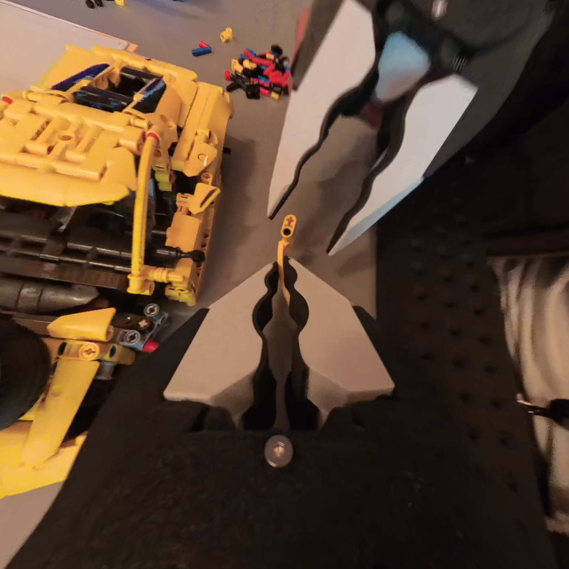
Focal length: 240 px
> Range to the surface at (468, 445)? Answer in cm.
5.4 cm
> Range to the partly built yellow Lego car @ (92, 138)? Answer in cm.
11.5 cm
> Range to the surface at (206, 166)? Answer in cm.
15.0 cm
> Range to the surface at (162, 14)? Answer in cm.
28.1 cm
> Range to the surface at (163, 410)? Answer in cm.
6.0 cm
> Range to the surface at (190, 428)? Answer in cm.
5.7 cm
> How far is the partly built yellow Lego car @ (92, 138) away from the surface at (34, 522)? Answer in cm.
17.8 cm
